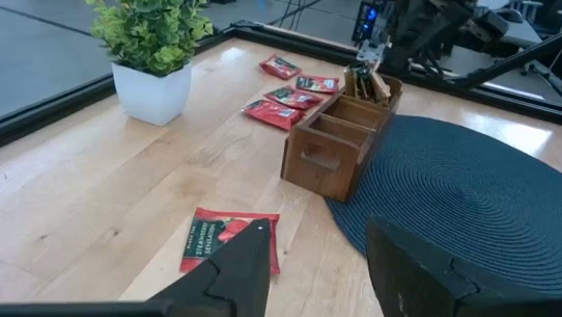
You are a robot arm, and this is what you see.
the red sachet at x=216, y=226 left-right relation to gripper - left
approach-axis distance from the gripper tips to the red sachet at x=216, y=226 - 16 centimeters
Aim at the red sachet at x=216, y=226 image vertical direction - down
